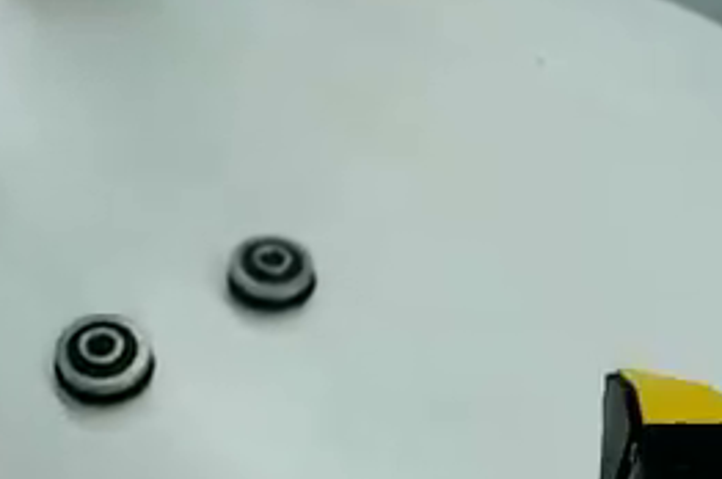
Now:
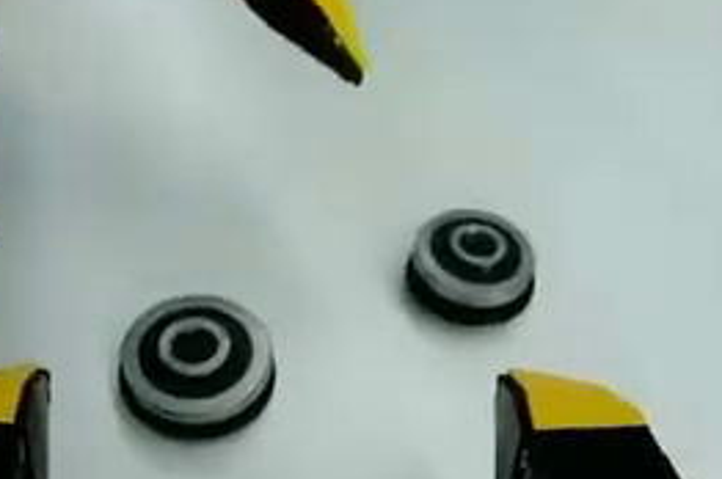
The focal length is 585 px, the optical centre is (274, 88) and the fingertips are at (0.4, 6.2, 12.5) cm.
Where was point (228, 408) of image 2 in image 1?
[127, 381]
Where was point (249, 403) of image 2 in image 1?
[140, 377]
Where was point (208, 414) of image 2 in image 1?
[115, 386]
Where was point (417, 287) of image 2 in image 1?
[235, 290]
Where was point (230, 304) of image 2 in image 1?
[116, 317]
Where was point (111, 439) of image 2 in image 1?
[50, 412]
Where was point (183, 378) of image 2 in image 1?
[98, 365]
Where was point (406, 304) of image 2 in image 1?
[229, 301]
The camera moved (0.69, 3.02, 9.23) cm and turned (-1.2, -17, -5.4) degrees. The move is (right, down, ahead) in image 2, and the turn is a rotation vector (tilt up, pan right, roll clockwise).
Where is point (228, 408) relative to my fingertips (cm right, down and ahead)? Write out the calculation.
Same point in image 1: (127, 381)
Lens distortion: too large to triangulate
Depth by eye ≈ 13.3 cm
Right of the camera ≈ -1.2 cm
Down from the camera ≈ 8.2 cm
Offset = (right, down, depth) − fingertips = (-1.2, 8.2, 13.3) − (0.4, 6.2, 12.5) = (-1.6, 2.0, 0.8) cm
Would the fingertips close on that exact spot? no
